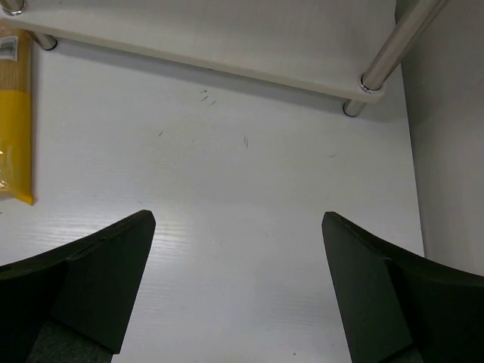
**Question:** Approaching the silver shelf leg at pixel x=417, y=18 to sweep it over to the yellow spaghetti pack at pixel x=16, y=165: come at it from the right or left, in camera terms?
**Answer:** right

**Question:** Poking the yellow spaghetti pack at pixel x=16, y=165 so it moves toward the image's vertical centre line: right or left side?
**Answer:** left

